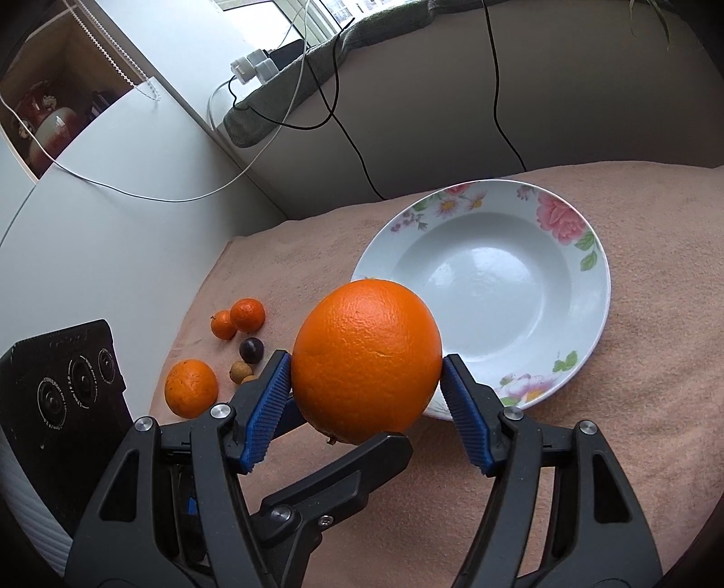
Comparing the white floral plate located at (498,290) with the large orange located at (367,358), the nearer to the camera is the large orange.
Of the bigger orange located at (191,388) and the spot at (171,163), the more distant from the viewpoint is the spot at (171,163).
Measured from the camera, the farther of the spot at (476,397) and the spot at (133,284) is the spot at (133,284).
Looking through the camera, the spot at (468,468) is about 12cm away.
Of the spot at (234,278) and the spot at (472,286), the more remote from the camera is the spot at (234,278).
